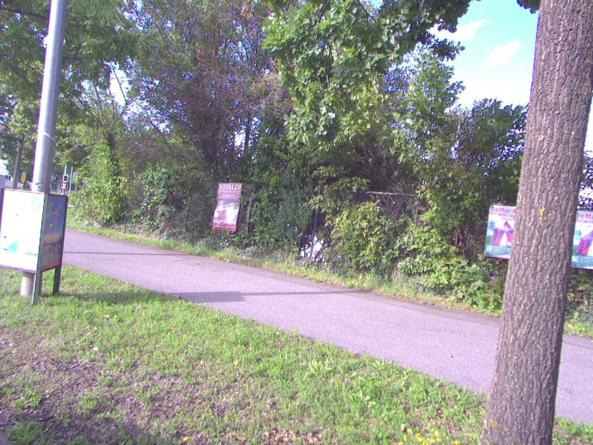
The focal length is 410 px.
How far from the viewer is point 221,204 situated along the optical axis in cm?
1070

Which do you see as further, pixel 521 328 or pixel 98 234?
pixel 98 234

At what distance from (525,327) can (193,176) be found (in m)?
9.08

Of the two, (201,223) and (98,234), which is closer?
(201,223)

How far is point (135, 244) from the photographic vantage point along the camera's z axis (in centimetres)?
1117

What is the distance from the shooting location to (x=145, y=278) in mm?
7054

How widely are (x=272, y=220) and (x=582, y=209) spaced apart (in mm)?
8006

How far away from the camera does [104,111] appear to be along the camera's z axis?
44.5ft

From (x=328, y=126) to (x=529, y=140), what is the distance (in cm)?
272

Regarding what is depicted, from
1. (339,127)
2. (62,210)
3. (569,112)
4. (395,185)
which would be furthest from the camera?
(395,185)

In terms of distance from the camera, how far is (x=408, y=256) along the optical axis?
312 inches

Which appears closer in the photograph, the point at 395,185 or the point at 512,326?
the point at 512,326

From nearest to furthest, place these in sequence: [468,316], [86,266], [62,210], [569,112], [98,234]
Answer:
[569,112], [62,210], [468,316], [86,266], [98,234]

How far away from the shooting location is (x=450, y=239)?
24.0 ft

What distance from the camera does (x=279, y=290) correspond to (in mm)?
6960

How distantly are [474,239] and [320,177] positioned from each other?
3.59 meters

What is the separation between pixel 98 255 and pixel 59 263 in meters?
3.89

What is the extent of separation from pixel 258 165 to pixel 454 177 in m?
6.22

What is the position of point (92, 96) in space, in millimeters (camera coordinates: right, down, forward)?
(-6535, -3904, 13776)

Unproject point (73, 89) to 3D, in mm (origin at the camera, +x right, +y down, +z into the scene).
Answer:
(-4451, -2571, 8610)

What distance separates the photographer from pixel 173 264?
867 cm

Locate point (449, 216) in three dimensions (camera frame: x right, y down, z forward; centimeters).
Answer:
(270, -10, 701)

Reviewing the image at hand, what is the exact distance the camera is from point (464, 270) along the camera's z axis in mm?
6613
